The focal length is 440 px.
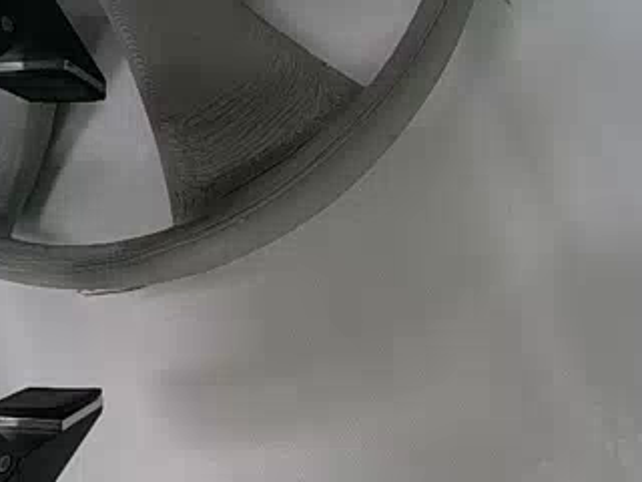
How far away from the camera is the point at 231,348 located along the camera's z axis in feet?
0.589

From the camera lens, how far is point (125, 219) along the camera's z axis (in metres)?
0.189

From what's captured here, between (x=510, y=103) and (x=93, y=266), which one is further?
(x=510, y=103)

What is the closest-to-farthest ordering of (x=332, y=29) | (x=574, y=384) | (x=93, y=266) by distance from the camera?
(x=93, y=266), (x=574, y=384), (x=332, y=29)

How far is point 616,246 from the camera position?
0.534 feet

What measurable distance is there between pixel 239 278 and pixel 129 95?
0.098 metres

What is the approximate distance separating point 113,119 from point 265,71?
0.077 metres

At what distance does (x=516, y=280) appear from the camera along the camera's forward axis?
16.7 centimetres

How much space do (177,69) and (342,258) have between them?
0.330 ft

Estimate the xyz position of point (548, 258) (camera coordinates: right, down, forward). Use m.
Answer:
(0.086, 0.006, 0.166)

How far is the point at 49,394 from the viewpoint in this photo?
0.441 feet

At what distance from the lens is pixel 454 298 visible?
0.555 ft

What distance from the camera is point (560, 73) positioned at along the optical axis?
16.9 centimetres

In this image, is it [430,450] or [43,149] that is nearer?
[430,450]

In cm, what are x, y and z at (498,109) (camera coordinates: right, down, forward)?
(6.9, -5.2, 17.2)

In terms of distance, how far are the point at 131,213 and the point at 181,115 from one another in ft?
0.166

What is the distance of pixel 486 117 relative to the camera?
0.172m

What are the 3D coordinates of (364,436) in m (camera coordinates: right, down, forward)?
(0.017, 0.077, 0.170)

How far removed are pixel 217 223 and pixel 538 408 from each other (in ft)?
0.444

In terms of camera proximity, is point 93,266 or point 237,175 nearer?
point 93,266

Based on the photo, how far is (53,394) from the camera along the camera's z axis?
0.441 ft

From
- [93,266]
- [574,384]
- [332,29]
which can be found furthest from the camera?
[332,29]

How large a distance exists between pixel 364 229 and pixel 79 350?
0.138 meters
